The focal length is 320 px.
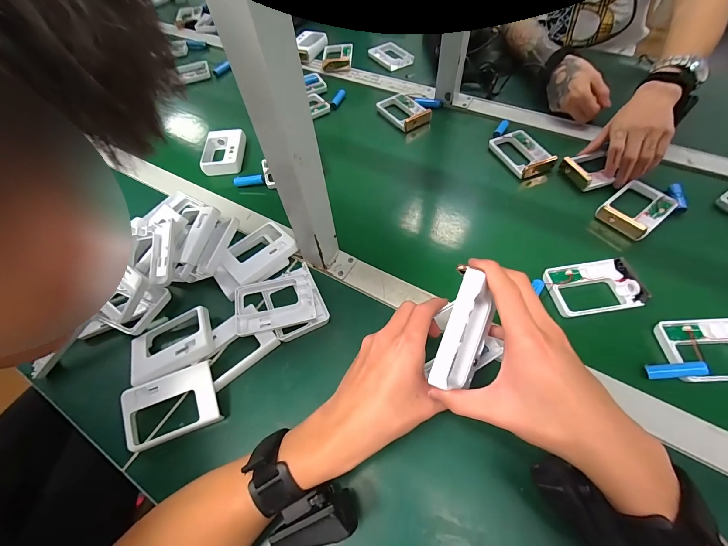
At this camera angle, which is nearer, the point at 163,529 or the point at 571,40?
the point at 163,529

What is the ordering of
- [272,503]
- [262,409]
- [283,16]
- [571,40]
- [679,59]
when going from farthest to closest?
1. [571,40]
2. [679,59]
3. [262,409]
4. [272,503]
5. [283,16]

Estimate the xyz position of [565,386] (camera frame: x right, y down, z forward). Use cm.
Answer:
(13.1, 7.4, 20.9)

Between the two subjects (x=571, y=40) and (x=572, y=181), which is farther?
(x=571, y=40)

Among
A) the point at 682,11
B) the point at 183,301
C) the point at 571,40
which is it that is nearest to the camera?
the point at 183,301

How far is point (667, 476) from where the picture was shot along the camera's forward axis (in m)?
0.200

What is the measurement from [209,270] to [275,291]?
0.086 meters

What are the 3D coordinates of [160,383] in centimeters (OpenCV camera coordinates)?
(-22.1, 12.0, 35.1)

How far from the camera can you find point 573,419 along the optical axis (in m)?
0.206

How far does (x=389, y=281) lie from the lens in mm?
432

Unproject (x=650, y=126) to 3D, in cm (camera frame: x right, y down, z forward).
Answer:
(41.4, -21.2, 46.5)

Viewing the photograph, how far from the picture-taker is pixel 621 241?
46.1cm

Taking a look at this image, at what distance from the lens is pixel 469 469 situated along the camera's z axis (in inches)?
12.11

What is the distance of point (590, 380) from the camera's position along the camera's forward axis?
0.732 ft

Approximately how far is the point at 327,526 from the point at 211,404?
0.560ft

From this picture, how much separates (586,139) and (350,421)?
609 millimetres

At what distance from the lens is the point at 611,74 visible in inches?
33.28

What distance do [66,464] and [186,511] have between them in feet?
1.441

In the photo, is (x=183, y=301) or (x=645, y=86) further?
(x=645, y=86)

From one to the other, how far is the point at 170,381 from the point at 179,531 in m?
0.150

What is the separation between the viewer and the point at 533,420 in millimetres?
213

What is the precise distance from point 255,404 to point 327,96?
2.064 feet

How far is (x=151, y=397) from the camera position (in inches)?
13.55
